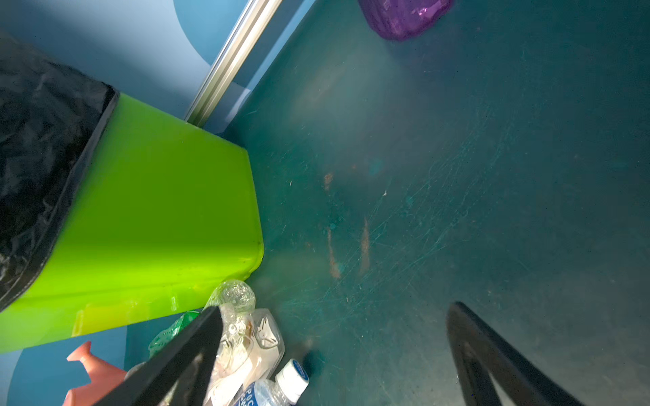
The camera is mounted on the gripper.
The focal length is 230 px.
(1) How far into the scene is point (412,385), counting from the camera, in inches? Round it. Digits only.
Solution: 8
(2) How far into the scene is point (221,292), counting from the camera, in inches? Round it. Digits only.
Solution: 12
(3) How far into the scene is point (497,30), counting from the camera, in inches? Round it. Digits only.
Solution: 8
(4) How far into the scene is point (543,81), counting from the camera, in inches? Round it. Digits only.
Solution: 7
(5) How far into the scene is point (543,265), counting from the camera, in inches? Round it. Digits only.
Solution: 6
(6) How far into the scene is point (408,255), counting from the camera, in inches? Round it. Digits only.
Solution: 8
